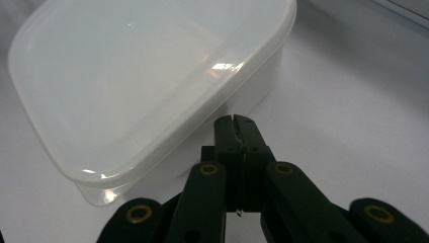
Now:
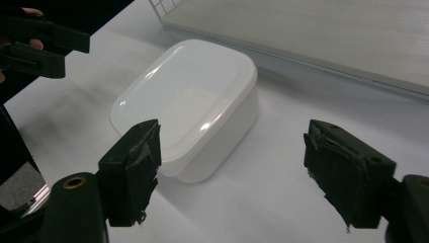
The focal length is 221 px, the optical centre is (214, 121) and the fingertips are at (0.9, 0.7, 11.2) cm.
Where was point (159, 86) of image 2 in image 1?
[99, 14]
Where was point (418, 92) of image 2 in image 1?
out of view
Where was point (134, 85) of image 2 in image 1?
[48, 7]
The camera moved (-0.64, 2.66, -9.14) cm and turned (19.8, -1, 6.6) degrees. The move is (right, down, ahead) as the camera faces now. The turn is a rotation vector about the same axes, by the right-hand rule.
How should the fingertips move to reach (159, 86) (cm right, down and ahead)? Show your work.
In image 1: (99, 14)
Lens distortion: small
Corrected for the turn = (99, 14) rotated by (-19.8, 1, -6.6) degrees = (107, 110)
Shift in x = 107 - 159 = -52 px
Pixels from centre = 107 - 214 = -107 px
Depth = (focal length * move right - pixels from centre * move ahead) / shift = (221 * (-0.64) - (-107) * (-9.14)) / (-52) = (-141.44 - 977.98) / (-52) = -1119.42 / (-52) = 21.5 cm
Right of the camera = (x - centre x) * depth / focal length = (159 - 214) * 21.5 / 221 = -5.4 cm
Down from the camera = (y - centre y) * depth / focal length = (86 - 121) * 21.5 / 221 = -3.4 cm
From the fingertips = (right, down, depth) - fingertips = (-5.4, -3.4, 21.5) - (0.9, 0.7, 11.2) = (-6.3, -4.1, 10.3) cm
Is that point where the fingertips would close? no
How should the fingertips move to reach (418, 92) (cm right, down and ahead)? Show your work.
In image 1: out of view, so can't triangulate
Estimated depth: about 18.9 cm
Right of the camera: about 17.7 cm
Down from the camera: about -2.5 cm
From the fingertips = (right, down, depth) - fingertips = (17.7, -2.5, 18.9) - (0.9, 0.7, 11.2) = (16.8, -3.2, 7.7) cm
Is that point where the fingertips would close? no
